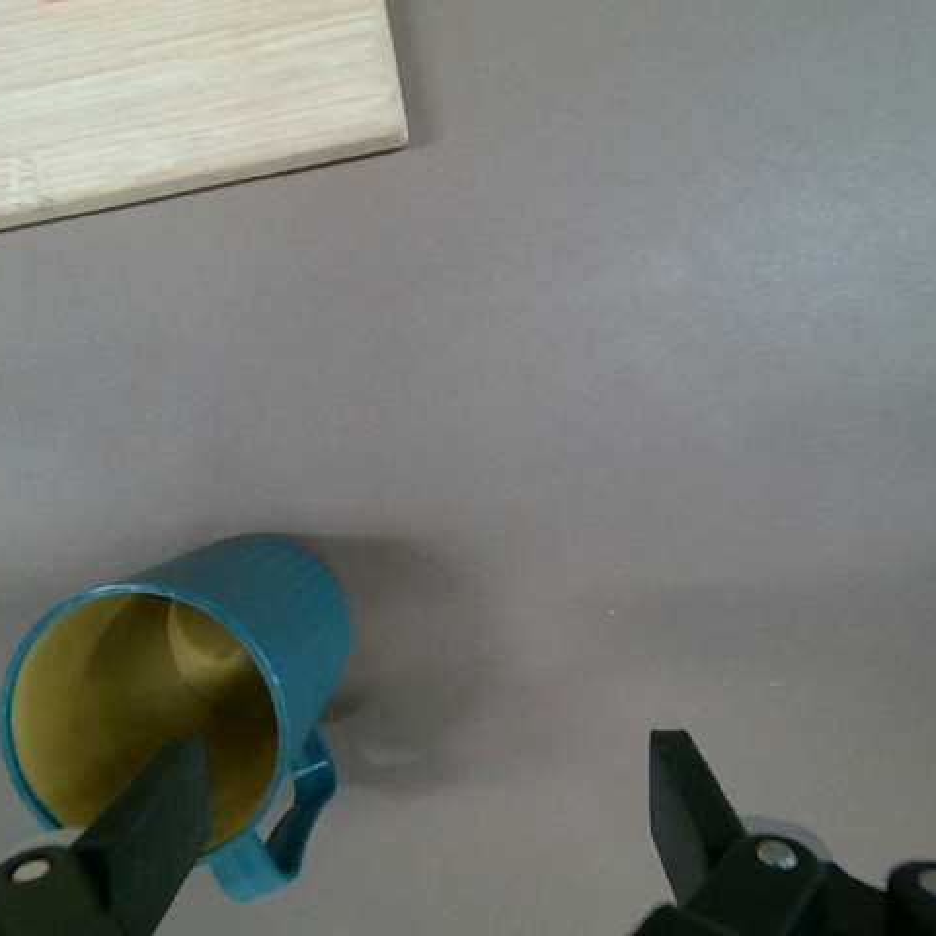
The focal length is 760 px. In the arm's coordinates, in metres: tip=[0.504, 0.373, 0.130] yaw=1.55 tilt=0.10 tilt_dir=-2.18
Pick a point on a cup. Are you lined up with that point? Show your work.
Cup: at (90, 702)
Where the gripper would land: (474, 603)
Offset right in the image ~ -0.120 m
Offset up in the image ~ -0.018 m
Image right, in the arm's axes = (cos(yaw), sin(yaw)) = (cos(1.55), sin(1.55)) = (0.021, 1.000)
Image up, in the arm's axes = (-sin(yaw), cos(yaw)) = (-1.000, 0.021)
Move = offset right * image right + offset up * image up = -0.120 * (0.021, 1.000) + (-0.018) * (-1.000, 0.021) = (0.015, -0.120) m
Goal = tip + move = (0.504, 0.373) + (0.015, -0.120) = (0.519, 0.253) m
Length of the move = sqrt(0.015**2 + (-0.120)**2) = 0.121 m
Lined up (within 0.02 m)? 0.121 >= 0.02, so no
